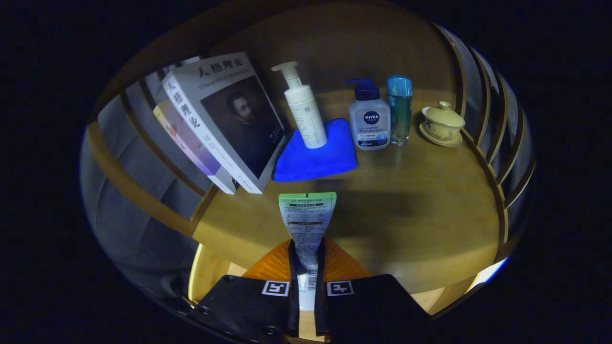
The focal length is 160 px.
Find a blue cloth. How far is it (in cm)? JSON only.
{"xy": [304, 164], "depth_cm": 24.1}
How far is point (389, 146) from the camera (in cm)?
24.3
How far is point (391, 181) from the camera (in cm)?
19.9
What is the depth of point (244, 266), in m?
0.171
